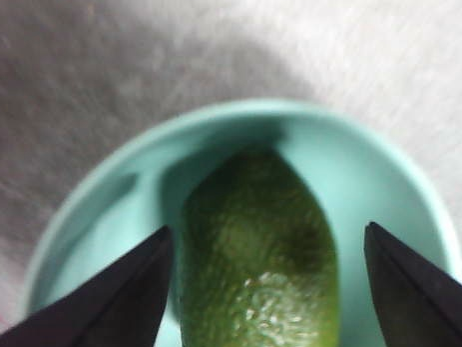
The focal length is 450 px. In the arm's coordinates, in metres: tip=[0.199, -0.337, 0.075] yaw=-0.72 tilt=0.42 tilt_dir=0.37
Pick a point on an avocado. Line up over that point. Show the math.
Avocado: pixel (256, 272)
Spot straight below the gripper: (274, 237)
Error right in the image ≈ -0.005 m
Error up in the image ≈ -0.008 m
Image right, in the arm's axes = (cos(yaw), sin(yaw)) = (cos(-0.72), sin(-0.72)) = (0.752, -0.659)
Image up, in the arm's axes = (-sin(yaw), cos(yaw)) = (0.659, 0.752)
Move = error right × image right + error up × image up = -0.005 × (0.752, -0.659) + (-0.008) × (0.659, 0.752) = (-0.009, -0.003) m
New position = tip + move = (0.199, -0.337) + (-0.009, -0.003) = (0.190, -0.340) m
Length of the move = √((-0.009)² + (-0.003)²) = 0.009 m
Lined up before moving (within 0.02 m)? 0.009 < 0.02, so yes
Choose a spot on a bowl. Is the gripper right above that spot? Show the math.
Bowl: pixel (383, 189)
Spot straight below the gripper: (274, 237)
Error right in the image ≈ 0.048 m
Error up in the image ≈ 0.007 m
Image right, in the arm's axes = (cos(yaw), sin(yaw)) = (cos(-0.72), sin(-0.72)) = (0.752, -0.659)
Image up, in the arm's axes = (-sin(yaw), cos(yaw)) = (0.659, 0.752)
Move = error right × image right + error up × image up = 0.048 × (0.752, -0.659) + 0.007 × (0.659, 0.752) = (0.041, -0.026) m
New position = tip + move = (0.199, -0.337) + (0.041, -0.026) = (0.240, -0.363) m
Length of the move = √(0.041² + (-0.026)²) = 0.049 m
Lined up (within 0.02 m)? 0.049 ≥ 0.02, so no
